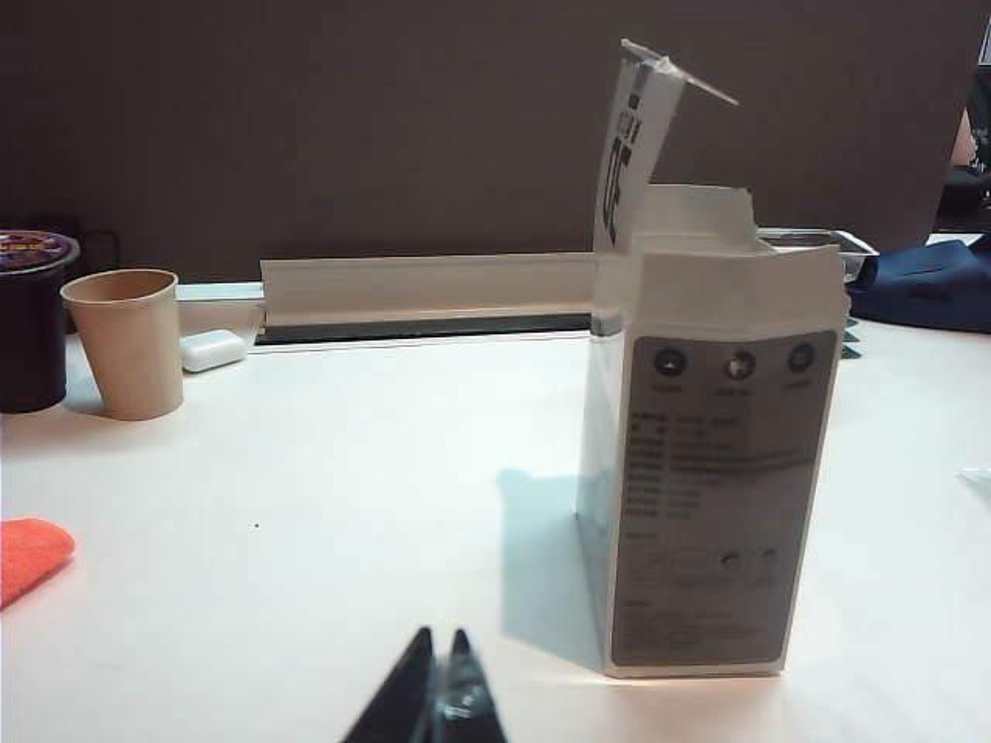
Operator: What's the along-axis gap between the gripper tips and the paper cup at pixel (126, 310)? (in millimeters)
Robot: 360
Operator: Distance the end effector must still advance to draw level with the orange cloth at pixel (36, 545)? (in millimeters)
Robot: 197
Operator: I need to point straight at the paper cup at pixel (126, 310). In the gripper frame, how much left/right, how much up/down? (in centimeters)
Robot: left 24.6, down 11.0
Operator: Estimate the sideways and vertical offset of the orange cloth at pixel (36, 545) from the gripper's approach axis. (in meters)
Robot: left 0.226, down 0.164
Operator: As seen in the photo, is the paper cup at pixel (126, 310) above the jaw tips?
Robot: yes
